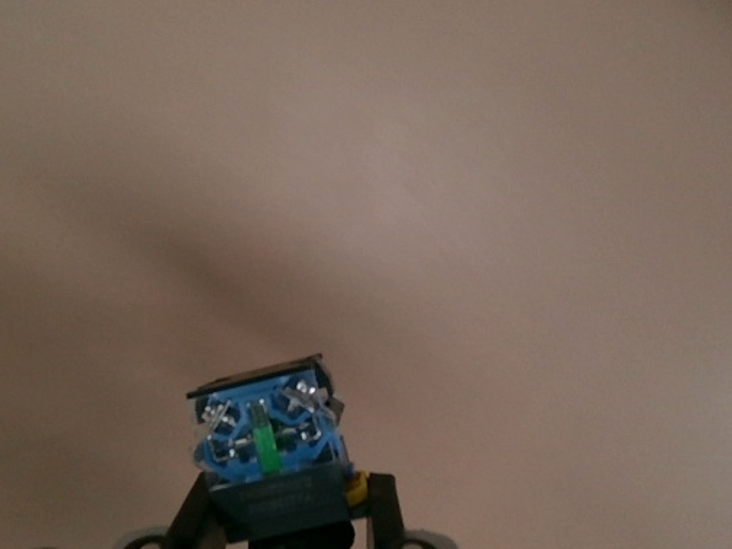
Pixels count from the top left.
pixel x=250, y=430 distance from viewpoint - 141 mm.
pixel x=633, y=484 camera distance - 452 mm.
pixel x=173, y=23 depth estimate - 374 mm.
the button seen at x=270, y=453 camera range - 139 mm.
